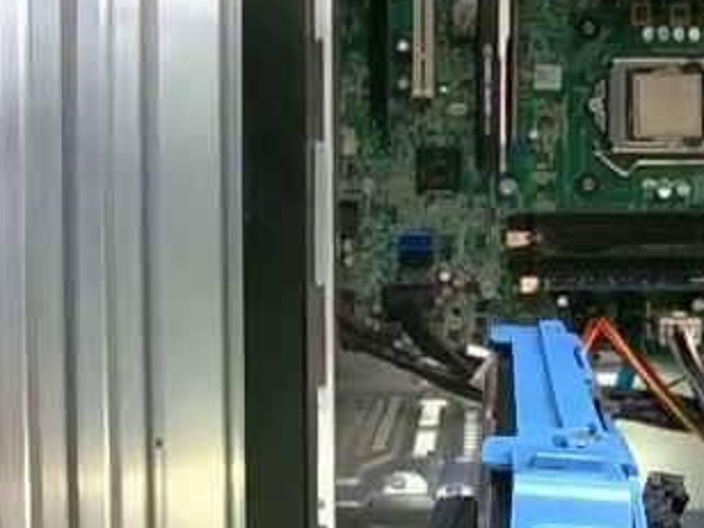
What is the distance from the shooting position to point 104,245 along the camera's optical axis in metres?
0.47

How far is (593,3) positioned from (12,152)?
29.3cm

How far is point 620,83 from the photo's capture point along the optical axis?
408 millimetres

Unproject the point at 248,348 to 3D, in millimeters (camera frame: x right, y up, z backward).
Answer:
(-30, -25, -286)

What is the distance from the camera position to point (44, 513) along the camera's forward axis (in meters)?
0.49

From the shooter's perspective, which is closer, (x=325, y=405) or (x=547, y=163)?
(x=325, y=405)

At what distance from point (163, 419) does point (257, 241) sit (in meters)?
0.22

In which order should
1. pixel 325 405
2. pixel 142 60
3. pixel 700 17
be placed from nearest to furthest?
pixel 325 405 < pixel 700 17 < pixel 142 60

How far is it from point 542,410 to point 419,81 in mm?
258

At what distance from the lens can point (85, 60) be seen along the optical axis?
462 millimetres

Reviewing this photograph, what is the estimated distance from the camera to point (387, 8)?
0.42 m

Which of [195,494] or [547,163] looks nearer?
[547,163]

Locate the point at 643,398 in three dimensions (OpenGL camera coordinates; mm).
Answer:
(126, -59, -384)

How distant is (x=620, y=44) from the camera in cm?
40.9

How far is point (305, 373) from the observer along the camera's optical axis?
28.7cm

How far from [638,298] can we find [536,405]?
251mm

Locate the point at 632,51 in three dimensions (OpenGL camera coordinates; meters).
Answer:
(0.132, 0.100, -0.408)

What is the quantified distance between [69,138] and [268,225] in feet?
0.73

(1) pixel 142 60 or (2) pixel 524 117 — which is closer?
(2) pixel 524 117

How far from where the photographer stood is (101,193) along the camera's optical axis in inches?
18.42

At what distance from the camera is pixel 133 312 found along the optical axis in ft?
1.55

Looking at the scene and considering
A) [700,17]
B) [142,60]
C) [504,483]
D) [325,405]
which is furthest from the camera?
[142,60]

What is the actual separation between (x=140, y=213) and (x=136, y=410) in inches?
3.83
